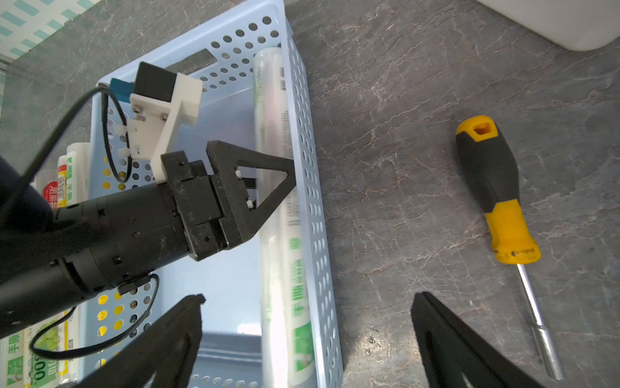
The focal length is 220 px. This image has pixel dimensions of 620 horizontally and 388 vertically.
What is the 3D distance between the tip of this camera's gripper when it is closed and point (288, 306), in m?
0.09

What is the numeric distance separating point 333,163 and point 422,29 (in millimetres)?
154

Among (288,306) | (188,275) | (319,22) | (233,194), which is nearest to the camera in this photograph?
(233,194)

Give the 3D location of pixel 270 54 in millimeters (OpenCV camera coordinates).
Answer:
(-35, -126, 219)

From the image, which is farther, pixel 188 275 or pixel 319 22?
pixel 188 275

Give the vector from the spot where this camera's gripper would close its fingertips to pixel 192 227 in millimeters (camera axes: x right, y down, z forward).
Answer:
(-71, -28, 40)

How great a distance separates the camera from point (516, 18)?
0.19 metres

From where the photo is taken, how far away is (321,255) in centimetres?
18.7

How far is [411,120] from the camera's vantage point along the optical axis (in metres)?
0.21

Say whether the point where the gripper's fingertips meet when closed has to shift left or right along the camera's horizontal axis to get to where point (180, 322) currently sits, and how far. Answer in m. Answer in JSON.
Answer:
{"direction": "left", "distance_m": 0.047}

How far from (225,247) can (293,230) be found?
0.06 meters

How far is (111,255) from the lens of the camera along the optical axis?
0.13 m

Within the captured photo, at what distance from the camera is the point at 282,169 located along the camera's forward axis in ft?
0.61

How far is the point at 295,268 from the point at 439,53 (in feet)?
0.77

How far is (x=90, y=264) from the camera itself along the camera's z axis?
0.13 meters

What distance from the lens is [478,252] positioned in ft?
0.60

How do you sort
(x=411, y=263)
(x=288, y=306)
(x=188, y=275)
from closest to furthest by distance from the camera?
(x=288, y=306), (x=411, y=263), (x=188, y=275)

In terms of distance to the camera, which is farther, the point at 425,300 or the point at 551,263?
the point at 551,263

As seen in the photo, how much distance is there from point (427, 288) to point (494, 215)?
77mm

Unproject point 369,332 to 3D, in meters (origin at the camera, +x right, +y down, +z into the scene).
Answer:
(0.060, 0.127, 0.204)

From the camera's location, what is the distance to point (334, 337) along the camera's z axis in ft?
0.62

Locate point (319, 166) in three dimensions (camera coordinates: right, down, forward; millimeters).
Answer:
(16, -23, 240)

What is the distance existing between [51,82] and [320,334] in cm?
73.0

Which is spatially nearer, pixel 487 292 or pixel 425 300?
pixel 425 300

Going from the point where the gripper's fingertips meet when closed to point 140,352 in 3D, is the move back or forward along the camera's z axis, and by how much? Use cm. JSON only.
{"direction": "back", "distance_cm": 3.1}

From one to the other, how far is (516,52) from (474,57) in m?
0.03

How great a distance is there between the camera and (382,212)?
21.2cm
